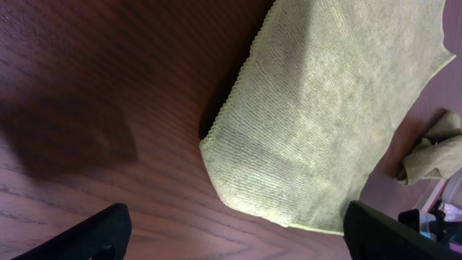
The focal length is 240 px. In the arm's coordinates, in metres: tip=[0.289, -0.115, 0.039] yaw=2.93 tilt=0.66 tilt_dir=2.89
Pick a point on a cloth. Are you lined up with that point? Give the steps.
Cloth: pixel (345, 60)
Where the gripper would land if lowered vertically: (175, 157)
Offset right in the picture: about 0.150 m
Offset up in the picture: about 0.037 m
Picture right, in the arm's axes = (cos(yaw), sin(yaw)) = (cos(2.93), sin(2.93)) = (-0.978, 0.210)
Picture up, in the arm's axes = (-sin(yaw), cos(yaw)) = (-0.210, -0.978)
Move = offset right * picture right + offset up * picture up = 0.150 * (-0.978, 0.210) + 0.037 * (-0.210, -0.978) = (-0.154, -0.005) m
Goal = tip + move = (0.289, -0.115) + (-0.154, -0.005) = (0.135, -0.120) m
Distance to move = sqrt((-0.154)^2 + (-0.005)^2) = 0.154 m
Lined up (within 0.02 m)? 0.154 >= 0.02, so no
